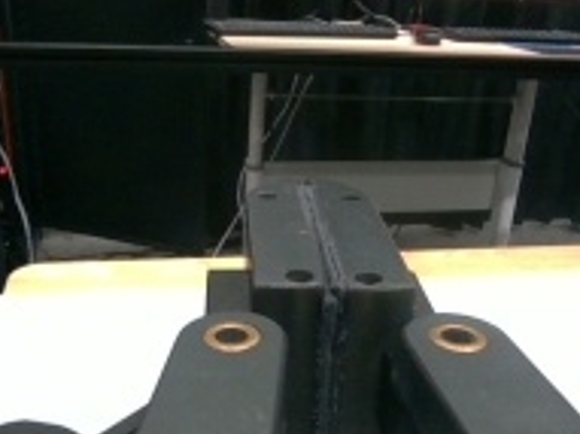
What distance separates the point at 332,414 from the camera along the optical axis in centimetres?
8.9

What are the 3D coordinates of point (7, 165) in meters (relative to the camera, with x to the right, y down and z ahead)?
(-0.831, -0.151, 1.907)

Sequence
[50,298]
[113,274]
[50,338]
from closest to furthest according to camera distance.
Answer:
1. [50,338]
2. [50,298]
3. [113,274]

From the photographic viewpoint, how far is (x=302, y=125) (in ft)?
7.333

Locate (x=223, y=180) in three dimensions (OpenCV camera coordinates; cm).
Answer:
(-20.7, -10.9, 202.2)

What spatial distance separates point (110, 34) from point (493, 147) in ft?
4.341

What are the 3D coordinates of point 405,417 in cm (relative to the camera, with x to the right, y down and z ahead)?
(1.4, 2.5, 8.1)

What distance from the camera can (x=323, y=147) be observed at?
2.271 m

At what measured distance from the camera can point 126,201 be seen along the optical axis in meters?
2.088

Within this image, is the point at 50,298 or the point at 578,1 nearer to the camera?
the point at 50,298

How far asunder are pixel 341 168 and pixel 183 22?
0.624m

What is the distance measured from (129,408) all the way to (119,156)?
1.807 meters

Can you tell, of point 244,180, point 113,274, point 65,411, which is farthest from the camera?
point 244,180

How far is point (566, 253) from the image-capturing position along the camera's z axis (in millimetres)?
590

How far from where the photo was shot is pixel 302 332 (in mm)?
88

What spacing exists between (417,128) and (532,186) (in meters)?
0.551

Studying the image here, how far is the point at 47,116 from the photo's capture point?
202.9 cm

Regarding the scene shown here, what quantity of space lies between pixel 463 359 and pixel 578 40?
67.33 inches

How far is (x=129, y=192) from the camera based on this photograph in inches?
81.80

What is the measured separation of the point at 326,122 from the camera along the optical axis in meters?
2.246

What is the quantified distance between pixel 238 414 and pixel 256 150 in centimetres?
180.4

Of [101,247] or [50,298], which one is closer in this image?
[50,298]

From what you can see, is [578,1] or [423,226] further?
[423,226]
